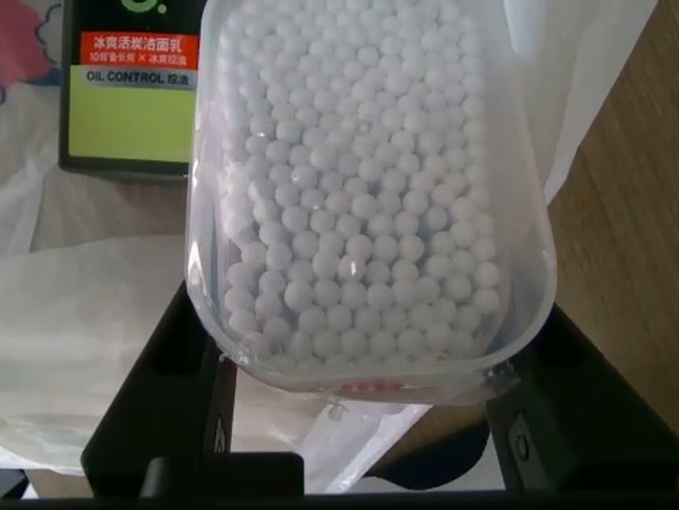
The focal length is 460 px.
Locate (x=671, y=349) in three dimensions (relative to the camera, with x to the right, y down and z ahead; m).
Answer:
(0.155, 0.044, 0.226)

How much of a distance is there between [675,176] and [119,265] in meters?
0.255

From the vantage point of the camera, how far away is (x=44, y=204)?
0.655 feet

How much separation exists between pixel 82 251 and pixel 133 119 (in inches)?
2.61

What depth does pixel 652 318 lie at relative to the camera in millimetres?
224

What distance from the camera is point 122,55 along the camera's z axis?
172mm

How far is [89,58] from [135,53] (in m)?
0.018

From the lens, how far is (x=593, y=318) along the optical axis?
0.223 m

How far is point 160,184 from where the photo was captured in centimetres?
20.3

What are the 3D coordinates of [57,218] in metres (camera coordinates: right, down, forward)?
(-0.128, -0.016, 0.200)

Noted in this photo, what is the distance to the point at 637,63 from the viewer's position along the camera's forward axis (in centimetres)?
21.8

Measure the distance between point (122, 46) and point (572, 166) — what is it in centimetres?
20.1

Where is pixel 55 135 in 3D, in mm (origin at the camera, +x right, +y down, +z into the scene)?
(-131, -55, 203)

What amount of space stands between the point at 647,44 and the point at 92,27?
0.240 m

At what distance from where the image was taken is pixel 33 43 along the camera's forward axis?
0.202 metres

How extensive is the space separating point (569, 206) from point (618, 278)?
41 millimetres

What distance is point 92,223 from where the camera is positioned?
20.1 centimetres

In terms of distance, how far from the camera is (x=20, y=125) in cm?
20.1
